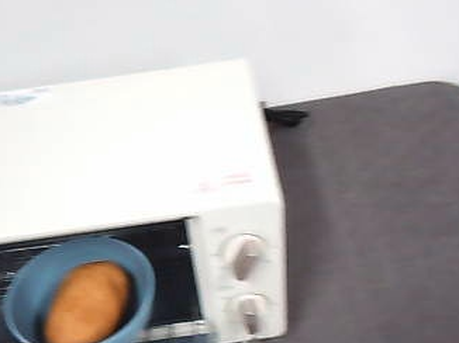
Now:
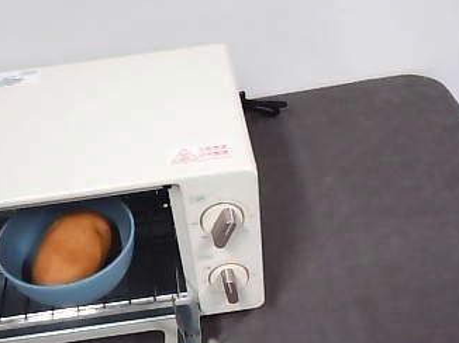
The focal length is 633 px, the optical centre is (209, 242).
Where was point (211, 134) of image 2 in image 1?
[232, 161]
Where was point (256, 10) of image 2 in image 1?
[275, 17]
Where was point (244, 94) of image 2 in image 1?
[264, 106]
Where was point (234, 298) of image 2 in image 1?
[254, 328]
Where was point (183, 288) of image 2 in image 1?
[201, 316]
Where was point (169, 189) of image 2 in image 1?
[189, 220]
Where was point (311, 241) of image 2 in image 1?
[333, 261]
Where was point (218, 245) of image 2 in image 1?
[239, 277]
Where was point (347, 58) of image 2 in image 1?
[368, 65]
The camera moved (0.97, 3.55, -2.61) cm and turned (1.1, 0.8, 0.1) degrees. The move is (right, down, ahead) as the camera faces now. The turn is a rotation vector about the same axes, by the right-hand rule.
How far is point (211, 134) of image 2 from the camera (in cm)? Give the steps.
In image 1: (232, 161)
Lens distortion: small
With the camera's turn undone = (232, 161) rotated by (-1.1, -0.8, -0.1) degrees = (223, 173)
Parallax in y = 173 - 134 = 39 px
Pixels from centre = 173 - 242 = -69 px
Depth = (focal length × move down - pixels from centre × move ahead) / parallax = (633 × 3.55 - (-69) × (-2.61)) / 39 = (2247.15 - 180.09) / 39 = 2067.06 / 39 = 53.0 cm
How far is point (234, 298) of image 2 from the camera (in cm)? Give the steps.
In image 1: (254, 328)
Lens distortion: small
With the camera's turn undone = (254, 328) rotated by (-1.1, -0.8, -0.1) degrees = (245, 340)
Parallax in y = 340 - 298 = 42 px
Pixels from centre = 340 - 242 = 98 px
Depth = (focal length × move down - pixels from centre × move ahead) / parallax = (633 × 3.55 - 98 × (-2.61)) / 42 = (2247.15 - (-255.78)) / 42 = 2502.93 / 42 = 59.6 cm
